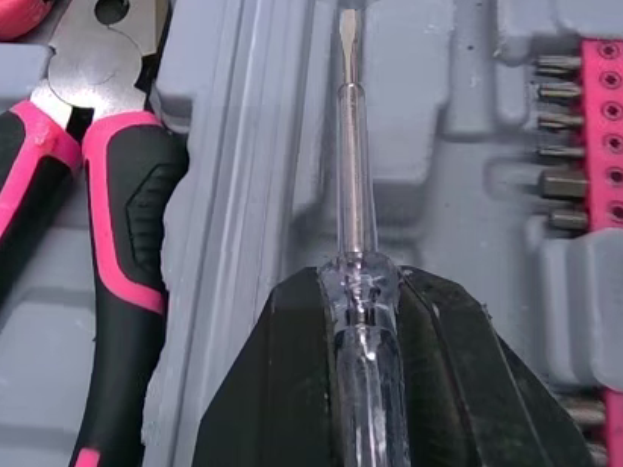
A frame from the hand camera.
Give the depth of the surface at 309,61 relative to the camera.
136 mm
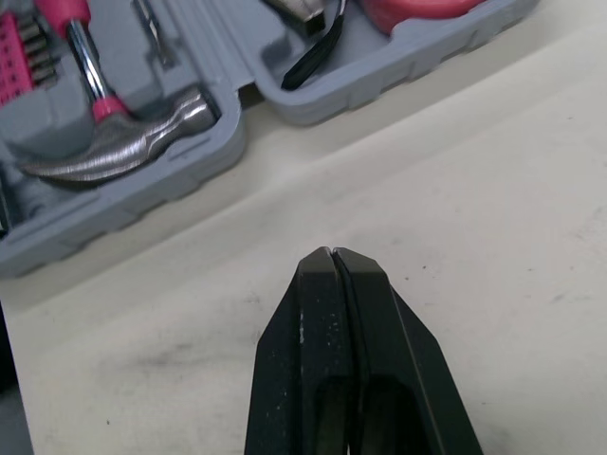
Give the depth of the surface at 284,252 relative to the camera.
126 mm
